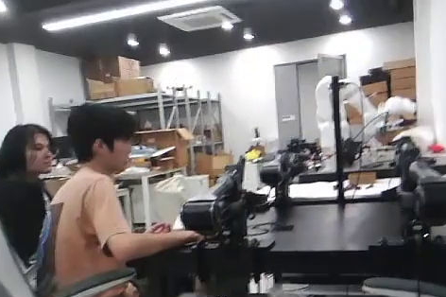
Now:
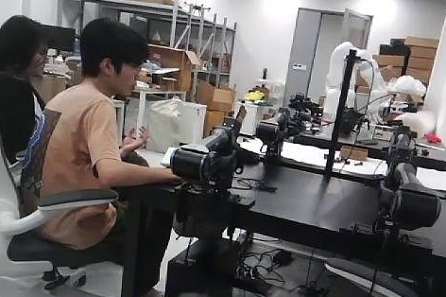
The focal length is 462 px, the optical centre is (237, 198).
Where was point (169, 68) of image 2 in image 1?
[165, 148]
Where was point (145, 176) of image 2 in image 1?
[157, 242]
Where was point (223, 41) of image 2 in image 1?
[210, 113]
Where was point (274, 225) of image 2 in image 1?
[300, 263]
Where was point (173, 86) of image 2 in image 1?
[172, 164]
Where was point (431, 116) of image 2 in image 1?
[428, 128]
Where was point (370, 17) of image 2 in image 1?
[343, 56]
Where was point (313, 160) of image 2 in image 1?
[323, 193]
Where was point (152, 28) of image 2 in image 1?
[142, 118]
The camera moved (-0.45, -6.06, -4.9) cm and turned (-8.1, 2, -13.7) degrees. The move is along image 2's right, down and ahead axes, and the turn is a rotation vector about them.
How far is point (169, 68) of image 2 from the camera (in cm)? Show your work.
Match in image 1: (165, 148)
Lens distortion: small
With the camera's turn undone = (165, 148) rotated by (8.1, -2, 13.7) degrees = (169, 62)
Parallax in y = 62 − 68 = -6 px, too small to triangulate
Depth ≈ 547.1 cm
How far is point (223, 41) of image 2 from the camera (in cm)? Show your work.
Match in image 1: (210, 113)
Lens distortion: small
With the camera's turn undone = (210, 113) rotated by (8.1, -2, 13.7) degrees = (222, 37)
Parallax in y = 37 − 41 = -4 px, too small to triangulate
Depth ≈ 665.7 cm
